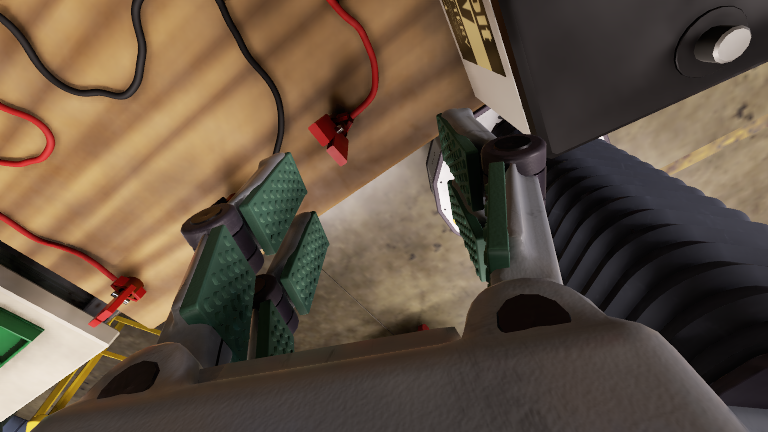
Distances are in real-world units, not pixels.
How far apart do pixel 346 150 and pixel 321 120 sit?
0.038m

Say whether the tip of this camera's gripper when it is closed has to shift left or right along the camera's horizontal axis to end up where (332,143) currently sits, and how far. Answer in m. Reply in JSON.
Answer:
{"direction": "left", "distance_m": 0.047}

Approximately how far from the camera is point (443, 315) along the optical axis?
1.804 m

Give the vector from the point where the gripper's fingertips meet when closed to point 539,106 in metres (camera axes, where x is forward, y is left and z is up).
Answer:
(0.046, -0.090, 0.056)

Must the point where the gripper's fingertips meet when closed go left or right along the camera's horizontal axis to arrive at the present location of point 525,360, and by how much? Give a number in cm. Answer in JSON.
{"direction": "right", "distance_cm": 1.8}

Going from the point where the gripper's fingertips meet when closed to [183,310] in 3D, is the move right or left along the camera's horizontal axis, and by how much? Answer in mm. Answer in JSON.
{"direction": "left", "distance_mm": 34}

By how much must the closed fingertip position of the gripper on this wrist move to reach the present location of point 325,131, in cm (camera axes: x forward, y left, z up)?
(17.2, 5.3, 7.6)

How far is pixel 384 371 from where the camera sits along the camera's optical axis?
35 millimetres

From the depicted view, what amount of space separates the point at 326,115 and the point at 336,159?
57 mm

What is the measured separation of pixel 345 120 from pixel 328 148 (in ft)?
0.206

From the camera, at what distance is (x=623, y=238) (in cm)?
47.1

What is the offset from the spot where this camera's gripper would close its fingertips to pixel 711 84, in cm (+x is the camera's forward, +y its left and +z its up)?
(4.1, -18.0, 6.6)

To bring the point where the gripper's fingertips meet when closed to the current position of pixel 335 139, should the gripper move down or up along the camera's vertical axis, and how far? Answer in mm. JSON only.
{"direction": "up", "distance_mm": 71}

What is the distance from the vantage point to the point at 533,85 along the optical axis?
0.557 ft

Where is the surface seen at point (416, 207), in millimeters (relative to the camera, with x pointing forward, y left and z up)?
(1431, -148, 39)

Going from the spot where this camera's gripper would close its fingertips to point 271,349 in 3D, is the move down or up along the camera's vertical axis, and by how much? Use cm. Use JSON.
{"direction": "down", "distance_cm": 4.2}

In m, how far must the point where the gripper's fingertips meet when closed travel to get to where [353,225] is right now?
1.360

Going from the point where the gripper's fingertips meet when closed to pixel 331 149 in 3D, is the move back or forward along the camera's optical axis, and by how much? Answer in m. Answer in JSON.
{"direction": "forward", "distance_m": 0.172}

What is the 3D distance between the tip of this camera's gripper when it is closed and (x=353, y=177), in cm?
27.0

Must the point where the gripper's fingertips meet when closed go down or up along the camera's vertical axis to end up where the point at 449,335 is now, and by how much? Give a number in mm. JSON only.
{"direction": "down", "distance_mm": 22}
